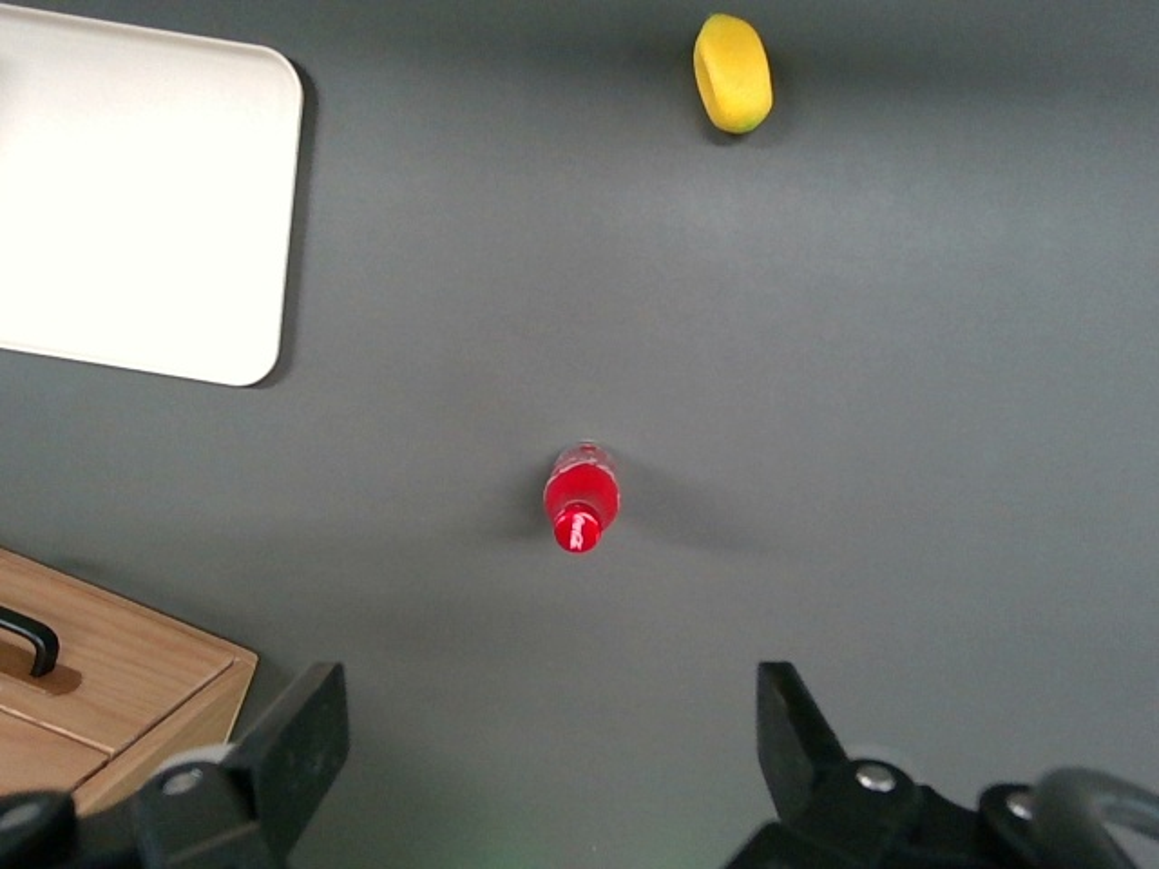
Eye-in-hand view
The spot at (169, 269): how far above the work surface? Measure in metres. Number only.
0.000
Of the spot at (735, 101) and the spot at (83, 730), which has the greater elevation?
spot at (83, 730)
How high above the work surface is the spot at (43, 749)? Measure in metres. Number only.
0.170
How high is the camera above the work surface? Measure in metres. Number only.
0.574
